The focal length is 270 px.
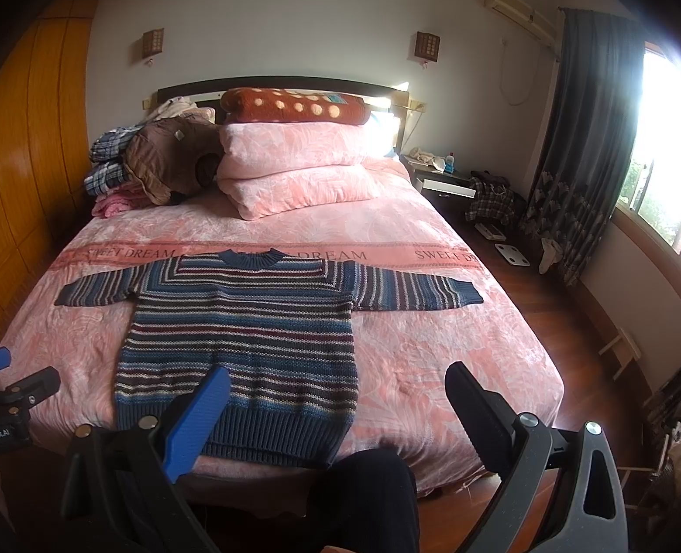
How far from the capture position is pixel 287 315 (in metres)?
0.583

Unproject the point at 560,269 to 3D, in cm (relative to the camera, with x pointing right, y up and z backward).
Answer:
(193.3, 8.6, -177.2)

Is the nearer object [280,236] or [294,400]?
[294,400]

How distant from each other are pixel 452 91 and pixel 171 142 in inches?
83.95

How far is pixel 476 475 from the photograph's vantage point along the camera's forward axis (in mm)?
483

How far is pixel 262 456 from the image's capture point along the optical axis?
33.5cm

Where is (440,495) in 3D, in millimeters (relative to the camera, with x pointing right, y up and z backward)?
(345, -737, -636)

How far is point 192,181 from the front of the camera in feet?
3.200

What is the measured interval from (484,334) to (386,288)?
0.293m

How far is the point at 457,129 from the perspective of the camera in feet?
6.428

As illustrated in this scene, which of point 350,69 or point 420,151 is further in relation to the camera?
point 420,151

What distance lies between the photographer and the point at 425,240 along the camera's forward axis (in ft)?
3.157

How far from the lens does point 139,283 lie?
561 mm

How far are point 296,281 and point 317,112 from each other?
643 mm

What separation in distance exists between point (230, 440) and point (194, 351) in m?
0.208

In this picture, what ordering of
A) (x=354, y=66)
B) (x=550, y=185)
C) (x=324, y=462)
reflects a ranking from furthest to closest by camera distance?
(x=550, y=185), (x=354, y=66), (x=324, y=462)

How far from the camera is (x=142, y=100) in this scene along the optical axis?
1.359 metres

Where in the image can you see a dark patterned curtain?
(586,135)
